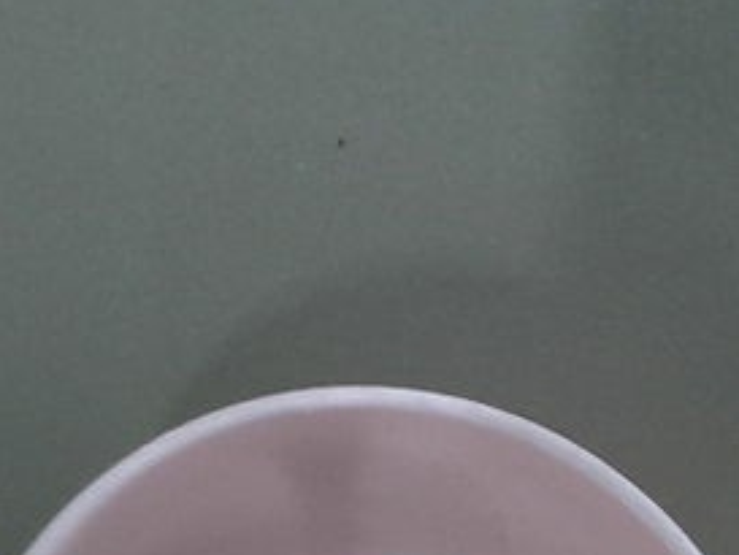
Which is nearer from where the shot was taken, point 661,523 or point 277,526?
point 661,523

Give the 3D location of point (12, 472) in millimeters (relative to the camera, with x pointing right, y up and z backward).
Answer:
(-70, -38, -242)

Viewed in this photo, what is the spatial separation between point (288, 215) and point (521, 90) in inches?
1.97

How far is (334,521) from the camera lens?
0.22m

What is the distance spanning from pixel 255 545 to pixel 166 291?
0.178 feet

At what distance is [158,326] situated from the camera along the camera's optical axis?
0.24m

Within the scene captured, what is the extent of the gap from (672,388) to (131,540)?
103 mm

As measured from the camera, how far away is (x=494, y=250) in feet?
0.78

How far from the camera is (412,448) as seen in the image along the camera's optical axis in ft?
0.64

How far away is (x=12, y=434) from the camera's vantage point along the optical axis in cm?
24.3

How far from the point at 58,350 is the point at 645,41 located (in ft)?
0.42

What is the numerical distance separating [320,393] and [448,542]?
0.05 m

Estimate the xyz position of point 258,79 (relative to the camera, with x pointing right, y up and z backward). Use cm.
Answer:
(-2.1, 3.8, -24.4)

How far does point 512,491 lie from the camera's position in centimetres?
19.8

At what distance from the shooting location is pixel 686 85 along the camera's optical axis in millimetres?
237

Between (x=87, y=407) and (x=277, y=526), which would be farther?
(x=87, y=407)

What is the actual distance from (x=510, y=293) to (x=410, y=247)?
2.1 centimetres

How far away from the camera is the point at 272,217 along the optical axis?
0.794 ft

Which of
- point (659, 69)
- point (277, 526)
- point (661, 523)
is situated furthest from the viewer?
point (659, 69)

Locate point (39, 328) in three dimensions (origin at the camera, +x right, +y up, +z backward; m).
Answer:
(-0.064, -0.010, -0.244)

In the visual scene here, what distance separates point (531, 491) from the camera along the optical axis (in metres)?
0.19

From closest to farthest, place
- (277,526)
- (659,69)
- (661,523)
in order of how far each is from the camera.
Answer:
(661,523) < (277,526) < (659,69)
